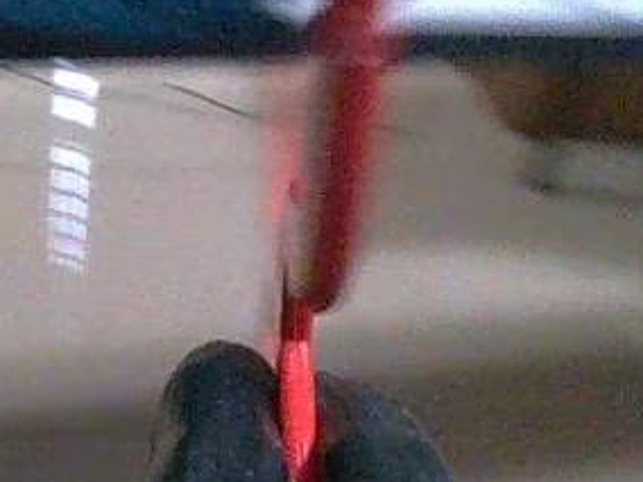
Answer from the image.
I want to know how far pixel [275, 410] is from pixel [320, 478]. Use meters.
Close to 0.009m.

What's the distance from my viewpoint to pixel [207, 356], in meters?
The camera is 0.089m from pixel [207, 356].

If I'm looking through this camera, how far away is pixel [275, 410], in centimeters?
About 8.0cm from the camera.

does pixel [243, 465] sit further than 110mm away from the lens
No

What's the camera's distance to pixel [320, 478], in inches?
The camera is 2.9in from pixel [320, 478].

